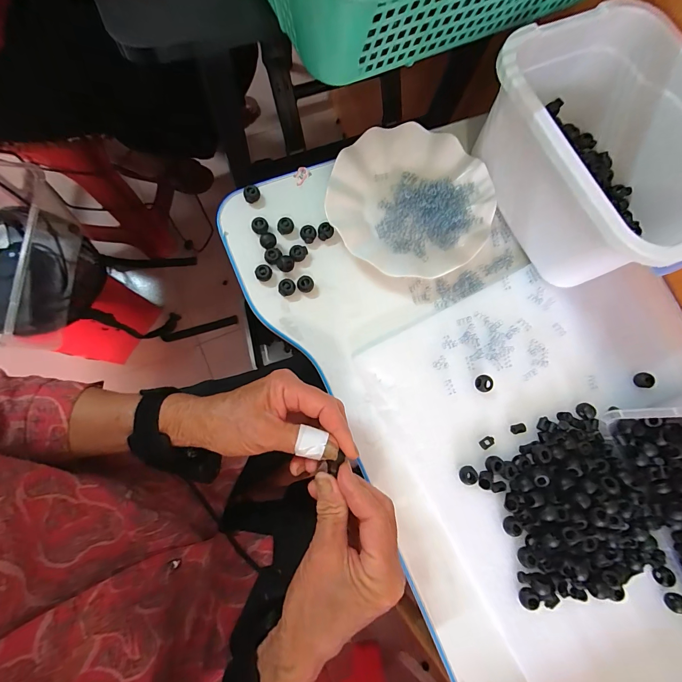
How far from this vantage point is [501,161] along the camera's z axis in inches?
14.54

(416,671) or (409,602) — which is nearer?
(409,602)

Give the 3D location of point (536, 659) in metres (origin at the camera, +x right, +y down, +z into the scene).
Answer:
(0.191, 0.311, 0.326)

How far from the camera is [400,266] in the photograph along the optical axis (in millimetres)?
370

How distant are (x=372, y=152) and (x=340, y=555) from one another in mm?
405

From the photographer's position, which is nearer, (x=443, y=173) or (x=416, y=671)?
(x=443, y=173)

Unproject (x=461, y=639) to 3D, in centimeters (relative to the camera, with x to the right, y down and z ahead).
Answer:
(11.6, 28.9, 32.3)

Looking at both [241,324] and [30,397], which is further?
[241,324]

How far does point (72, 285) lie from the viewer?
2.150ft

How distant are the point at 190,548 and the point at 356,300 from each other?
298mm

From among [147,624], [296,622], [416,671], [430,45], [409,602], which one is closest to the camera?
[296,622]

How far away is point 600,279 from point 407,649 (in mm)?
1062

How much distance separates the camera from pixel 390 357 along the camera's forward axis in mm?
356

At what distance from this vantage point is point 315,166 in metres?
0.395

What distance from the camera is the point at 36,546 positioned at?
0.733ft

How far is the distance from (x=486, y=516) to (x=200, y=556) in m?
0.287

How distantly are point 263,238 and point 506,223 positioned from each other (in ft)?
0.955

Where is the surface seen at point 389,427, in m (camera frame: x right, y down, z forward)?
(0.050, 0.090, 0.347)

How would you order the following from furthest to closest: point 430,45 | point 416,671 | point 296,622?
point 416,671, point 430,45, point 296,622

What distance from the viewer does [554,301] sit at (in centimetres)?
38.4

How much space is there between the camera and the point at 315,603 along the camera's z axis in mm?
220

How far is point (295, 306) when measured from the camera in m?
0.363

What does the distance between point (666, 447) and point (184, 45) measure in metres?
0.585
